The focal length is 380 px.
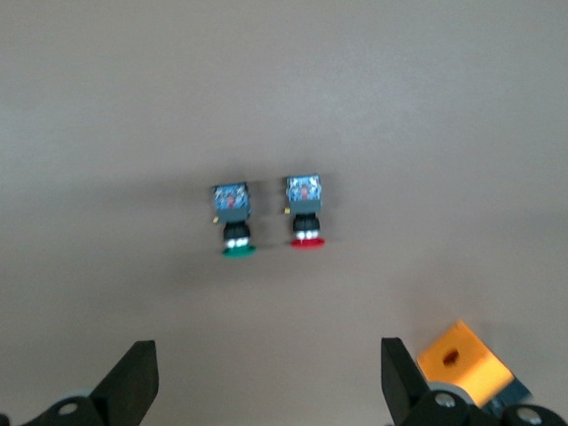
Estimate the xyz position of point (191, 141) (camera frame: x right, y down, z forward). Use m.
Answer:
(-0.100, -0.077, 0.414)

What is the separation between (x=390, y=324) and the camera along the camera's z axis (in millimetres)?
446

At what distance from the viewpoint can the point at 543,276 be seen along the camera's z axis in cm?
42.9

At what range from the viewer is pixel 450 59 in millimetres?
388

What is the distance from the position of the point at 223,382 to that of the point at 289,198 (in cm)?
24.4

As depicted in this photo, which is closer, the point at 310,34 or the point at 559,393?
the point at 310,34

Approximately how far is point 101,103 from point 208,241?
18.7cm

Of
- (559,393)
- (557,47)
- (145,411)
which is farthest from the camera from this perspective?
(559,393)

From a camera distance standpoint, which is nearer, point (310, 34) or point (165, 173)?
point (310, 34)

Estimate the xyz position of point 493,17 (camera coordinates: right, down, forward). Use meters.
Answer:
(0.215, -0.201, 0.378)

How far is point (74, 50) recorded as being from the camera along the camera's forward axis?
399 millimetres

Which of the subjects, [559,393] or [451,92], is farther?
[559,393]

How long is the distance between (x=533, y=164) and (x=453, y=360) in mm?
231

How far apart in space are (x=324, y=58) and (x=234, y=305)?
0.292 m

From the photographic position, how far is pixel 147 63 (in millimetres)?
399

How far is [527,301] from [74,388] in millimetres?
553

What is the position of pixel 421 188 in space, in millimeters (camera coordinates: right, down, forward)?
(151, -27, 415)

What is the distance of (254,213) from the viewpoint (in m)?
0.427

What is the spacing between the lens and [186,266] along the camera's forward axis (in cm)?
44.1

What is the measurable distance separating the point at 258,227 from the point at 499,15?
0.335 metres

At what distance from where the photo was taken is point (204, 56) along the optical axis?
39.6 cm

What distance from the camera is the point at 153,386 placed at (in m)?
0.150

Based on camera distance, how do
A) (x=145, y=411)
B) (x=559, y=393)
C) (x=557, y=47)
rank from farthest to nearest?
(x=559, y=393), (x=557, y=47), (x=145, y=411)
